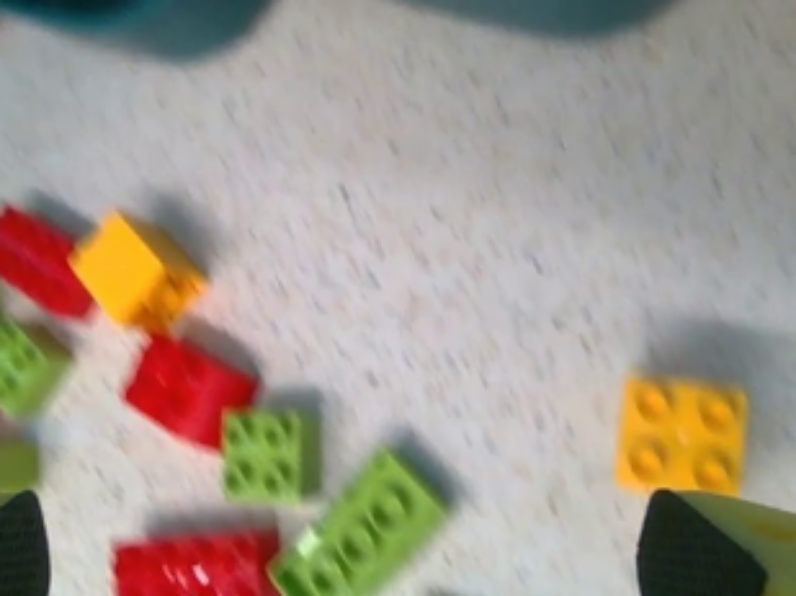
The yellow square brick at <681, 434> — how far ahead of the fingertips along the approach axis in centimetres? 9.7
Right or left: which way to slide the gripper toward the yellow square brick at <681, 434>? right
